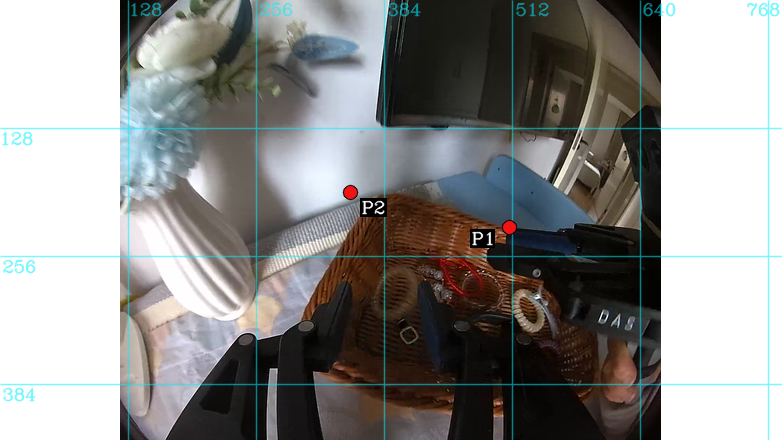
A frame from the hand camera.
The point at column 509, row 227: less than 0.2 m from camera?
no
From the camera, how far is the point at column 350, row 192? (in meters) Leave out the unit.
0.30
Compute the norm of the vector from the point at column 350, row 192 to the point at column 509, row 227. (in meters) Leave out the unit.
0.28
